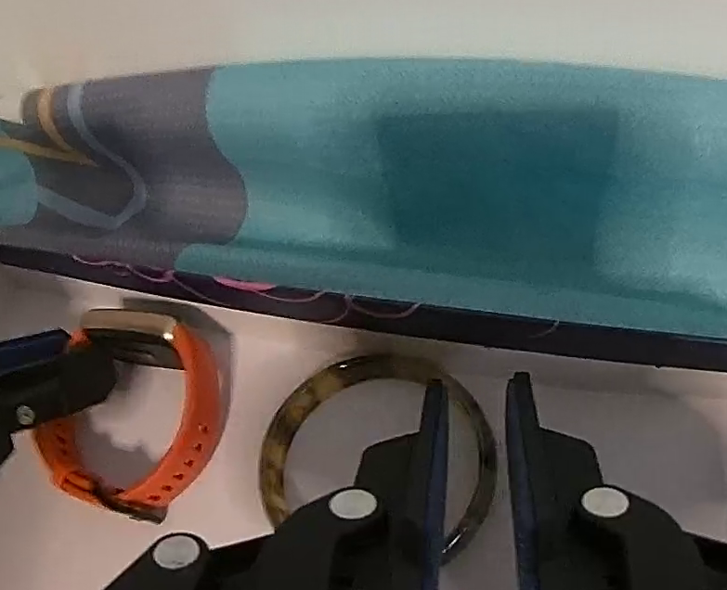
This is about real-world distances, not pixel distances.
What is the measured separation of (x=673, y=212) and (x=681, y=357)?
5.9cm

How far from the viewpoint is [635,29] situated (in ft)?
0.438

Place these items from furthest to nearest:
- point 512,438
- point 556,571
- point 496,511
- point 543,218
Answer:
point 543,218 > point 496,511 > point 512,438 > point 556,571

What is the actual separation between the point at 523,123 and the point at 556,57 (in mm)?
23

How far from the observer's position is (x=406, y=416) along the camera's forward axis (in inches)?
5.90

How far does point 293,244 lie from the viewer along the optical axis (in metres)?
0.228

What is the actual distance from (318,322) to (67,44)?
0.196 metres

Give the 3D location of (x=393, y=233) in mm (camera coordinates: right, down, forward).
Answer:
(11, -22, 205)

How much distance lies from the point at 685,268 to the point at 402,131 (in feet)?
0.334

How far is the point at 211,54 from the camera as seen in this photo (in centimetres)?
20.3

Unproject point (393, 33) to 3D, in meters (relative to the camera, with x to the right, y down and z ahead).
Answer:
(0.007, -0.083, 0.168)

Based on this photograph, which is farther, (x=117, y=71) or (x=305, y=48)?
(x=117, y=71)

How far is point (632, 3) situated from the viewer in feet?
0.419

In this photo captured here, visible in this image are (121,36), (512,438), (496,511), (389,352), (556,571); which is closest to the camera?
(556,571)

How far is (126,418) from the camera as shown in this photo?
175mm

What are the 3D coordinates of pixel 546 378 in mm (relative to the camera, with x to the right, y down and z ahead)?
(45, 21, 136)

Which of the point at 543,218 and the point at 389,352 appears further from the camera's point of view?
the point at 543,218

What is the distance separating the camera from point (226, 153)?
212mm

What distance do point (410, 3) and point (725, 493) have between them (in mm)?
164

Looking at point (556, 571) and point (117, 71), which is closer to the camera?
point (556, 571)

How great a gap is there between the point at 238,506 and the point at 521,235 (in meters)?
0.122

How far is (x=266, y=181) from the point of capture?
0.708 ft

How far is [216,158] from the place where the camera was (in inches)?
8.54
